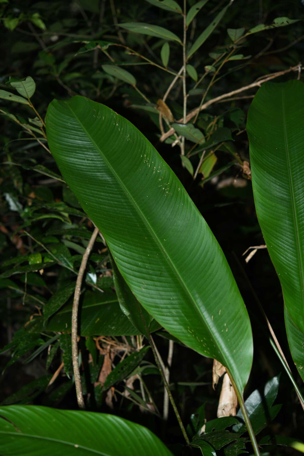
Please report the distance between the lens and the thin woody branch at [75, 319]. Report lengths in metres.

0.597 metres.

